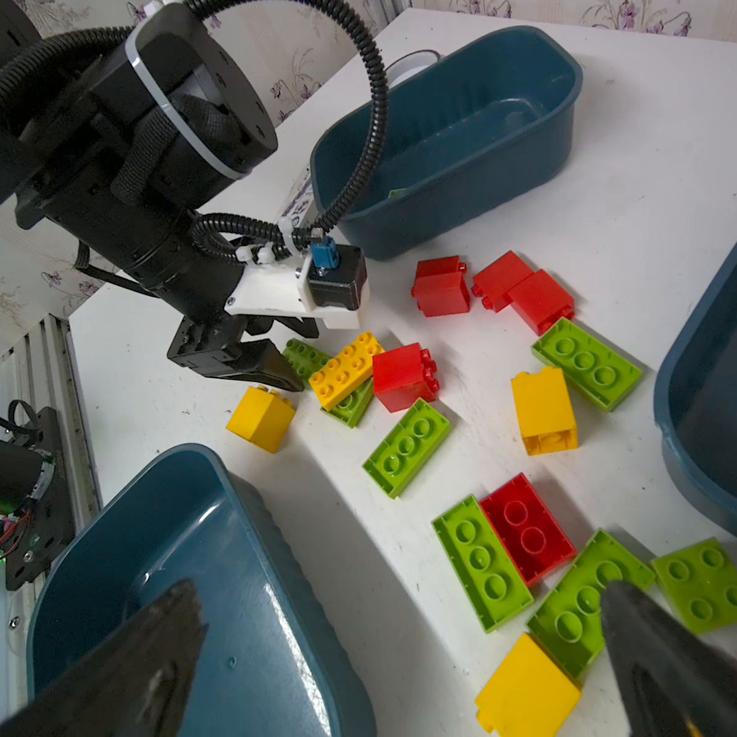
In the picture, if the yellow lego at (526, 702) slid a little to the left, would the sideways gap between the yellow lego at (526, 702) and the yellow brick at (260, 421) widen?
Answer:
no
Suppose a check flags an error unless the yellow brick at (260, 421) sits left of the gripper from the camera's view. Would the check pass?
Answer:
yes
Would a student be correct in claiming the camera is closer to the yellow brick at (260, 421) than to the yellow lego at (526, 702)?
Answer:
no
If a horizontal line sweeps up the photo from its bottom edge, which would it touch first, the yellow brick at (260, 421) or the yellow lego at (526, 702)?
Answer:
the yellow lego
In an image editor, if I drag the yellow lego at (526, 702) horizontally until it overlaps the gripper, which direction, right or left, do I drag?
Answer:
left
